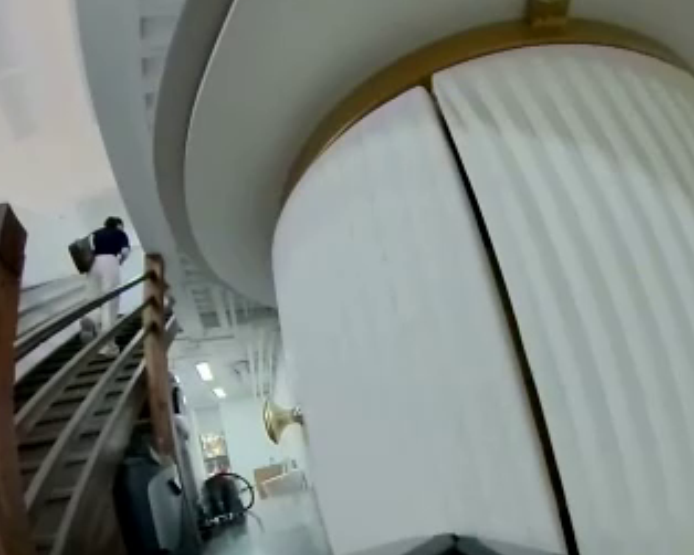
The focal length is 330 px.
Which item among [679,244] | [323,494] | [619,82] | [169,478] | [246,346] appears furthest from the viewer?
[246,346]

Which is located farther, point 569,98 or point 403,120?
point 403,120

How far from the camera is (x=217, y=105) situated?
0.557 ft

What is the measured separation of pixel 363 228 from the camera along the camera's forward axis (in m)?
0.141

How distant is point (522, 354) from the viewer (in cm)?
8.9

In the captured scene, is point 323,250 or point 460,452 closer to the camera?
point 460,452

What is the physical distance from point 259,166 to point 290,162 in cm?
1.8

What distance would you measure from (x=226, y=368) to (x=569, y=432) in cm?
480.1

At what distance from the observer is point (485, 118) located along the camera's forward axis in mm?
120

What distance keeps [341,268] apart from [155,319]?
3.082 meters

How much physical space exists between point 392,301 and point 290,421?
0.101 m

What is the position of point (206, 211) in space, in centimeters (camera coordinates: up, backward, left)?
(4.5, -23.7, 9.3)

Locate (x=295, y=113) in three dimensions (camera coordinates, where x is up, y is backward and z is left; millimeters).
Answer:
(84, -182, 29)

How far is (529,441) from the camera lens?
0.080 meters

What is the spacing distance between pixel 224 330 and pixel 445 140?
483.4cm

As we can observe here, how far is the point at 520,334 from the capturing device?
0.300 feet

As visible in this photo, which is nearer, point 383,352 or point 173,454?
point 383,352

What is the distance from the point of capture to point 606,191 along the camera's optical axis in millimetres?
93

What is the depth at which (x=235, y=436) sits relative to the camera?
409.9 centimetres

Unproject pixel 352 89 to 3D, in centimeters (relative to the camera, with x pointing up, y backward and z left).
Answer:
(9.4, -17.1, 0.2)

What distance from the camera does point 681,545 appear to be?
0.147ft

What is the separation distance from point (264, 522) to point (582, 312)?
3113 millimetres

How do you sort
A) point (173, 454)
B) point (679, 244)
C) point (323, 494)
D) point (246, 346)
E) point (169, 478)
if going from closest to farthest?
point (679, 244) < point (323, 494) < point (169, 478) < point (173, 454) < point (246, 346)
